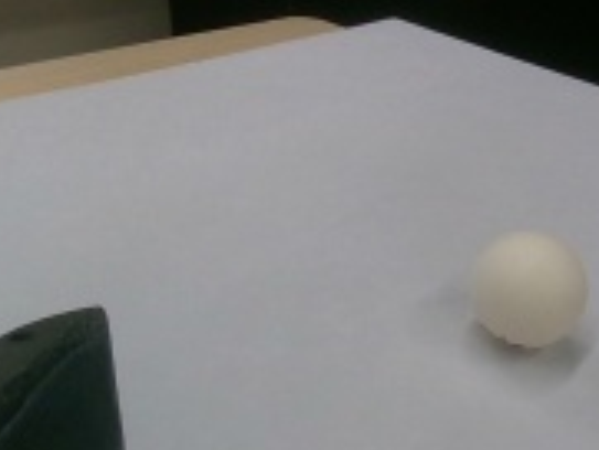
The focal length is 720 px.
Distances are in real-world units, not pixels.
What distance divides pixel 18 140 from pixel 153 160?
6.6 centimetres

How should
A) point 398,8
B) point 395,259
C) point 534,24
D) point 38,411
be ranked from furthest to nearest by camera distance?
point 398,8 > point 534,24 > point 395,259 > point 38,411

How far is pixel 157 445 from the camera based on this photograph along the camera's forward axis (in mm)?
202

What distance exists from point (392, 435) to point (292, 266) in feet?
0.30

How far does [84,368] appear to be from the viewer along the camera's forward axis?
8.1 cm

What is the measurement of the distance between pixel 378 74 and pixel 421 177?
0.14 metres

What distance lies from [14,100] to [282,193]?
163 mm

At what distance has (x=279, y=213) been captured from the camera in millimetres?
317

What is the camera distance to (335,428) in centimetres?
21.0

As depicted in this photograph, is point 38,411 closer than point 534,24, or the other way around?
point 38,411

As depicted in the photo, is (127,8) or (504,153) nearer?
(504,153)

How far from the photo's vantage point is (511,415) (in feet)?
0.71

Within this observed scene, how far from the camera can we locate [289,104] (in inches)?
16.78

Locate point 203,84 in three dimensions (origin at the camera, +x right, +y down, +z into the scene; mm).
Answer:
(-55, -82, 443)

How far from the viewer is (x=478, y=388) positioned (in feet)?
0.74

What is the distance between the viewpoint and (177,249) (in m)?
0.29

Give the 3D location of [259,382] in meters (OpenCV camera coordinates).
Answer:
(-0.012, 0.050, 0.226)

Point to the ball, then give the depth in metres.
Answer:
[531,289], 0.223 metres
